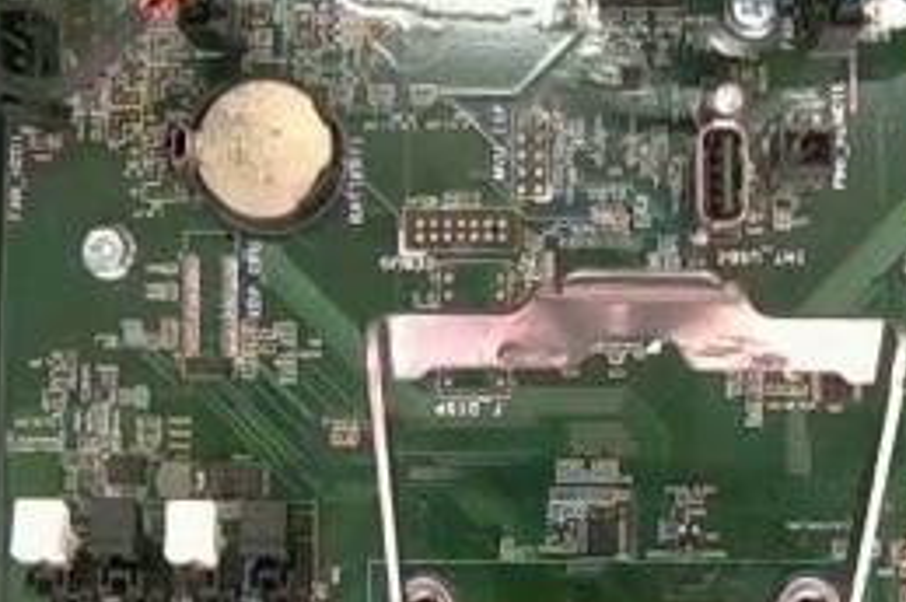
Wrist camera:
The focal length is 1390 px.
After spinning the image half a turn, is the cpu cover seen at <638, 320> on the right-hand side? No.
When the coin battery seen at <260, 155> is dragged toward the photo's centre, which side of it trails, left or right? Left.
